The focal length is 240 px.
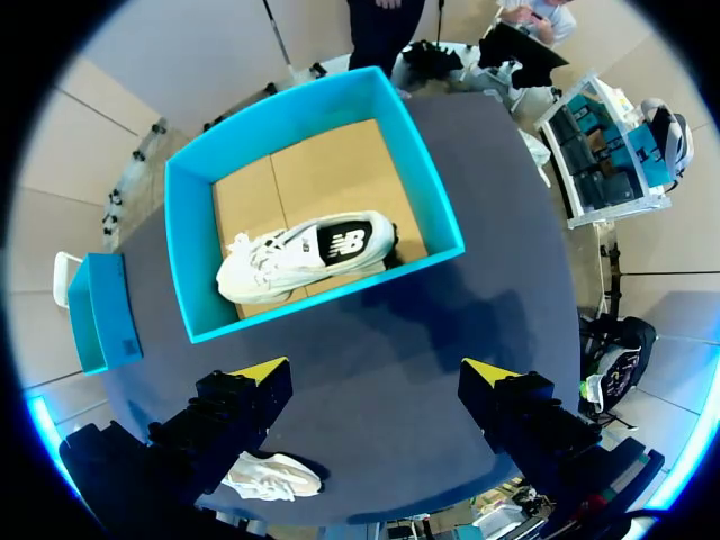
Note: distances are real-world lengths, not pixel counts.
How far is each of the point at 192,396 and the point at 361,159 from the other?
0.636m

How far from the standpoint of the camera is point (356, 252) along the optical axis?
338mm

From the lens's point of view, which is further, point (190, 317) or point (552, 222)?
point (552, 222)

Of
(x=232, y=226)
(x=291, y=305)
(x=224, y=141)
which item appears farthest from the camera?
(x=232, y=226)

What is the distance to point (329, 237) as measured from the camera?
0.333m

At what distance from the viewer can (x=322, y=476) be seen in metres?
0.384

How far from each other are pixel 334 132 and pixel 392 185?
0.154 meters

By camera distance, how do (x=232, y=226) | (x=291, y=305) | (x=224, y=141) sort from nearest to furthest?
(x=291, y=305) < (x=224, y=141) < (x=232, y=226)

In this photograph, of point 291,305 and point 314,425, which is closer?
point 291,305

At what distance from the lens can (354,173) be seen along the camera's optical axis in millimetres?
383

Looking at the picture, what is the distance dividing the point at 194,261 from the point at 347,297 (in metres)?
0.262

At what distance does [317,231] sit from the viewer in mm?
323

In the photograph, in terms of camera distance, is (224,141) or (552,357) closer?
(224,141)

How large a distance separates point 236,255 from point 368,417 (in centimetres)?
35.8

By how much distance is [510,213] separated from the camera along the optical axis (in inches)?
15.44

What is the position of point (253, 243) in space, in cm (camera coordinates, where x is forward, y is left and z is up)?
(29.2, 16.8, 4.5)

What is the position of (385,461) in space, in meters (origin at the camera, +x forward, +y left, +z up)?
(0.387, -0.019, -0.389)

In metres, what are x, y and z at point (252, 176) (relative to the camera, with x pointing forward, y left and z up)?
(0.377, 0.235, 0.191)

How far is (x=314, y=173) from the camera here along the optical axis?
0.381 m

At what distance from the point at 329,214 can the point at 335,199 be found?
28mm

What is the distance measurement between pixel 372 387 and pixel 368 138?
0.448 metres

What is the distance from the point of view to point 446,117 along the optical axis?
1.284 ft

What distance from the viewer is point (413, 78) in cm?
117.9
